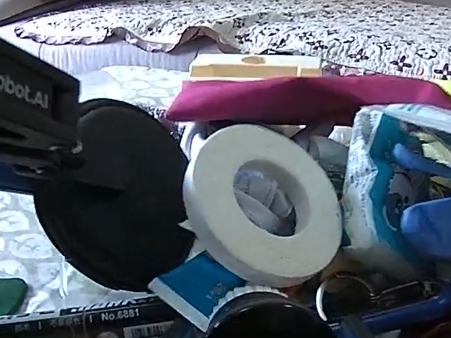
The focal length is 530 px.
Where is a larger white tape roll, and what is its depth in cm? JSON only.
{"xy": [258, 255], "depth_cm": 14.5}
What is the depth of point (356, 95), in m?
0.197
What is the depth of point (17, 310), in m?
0.168
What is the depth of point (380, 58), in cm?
63.3
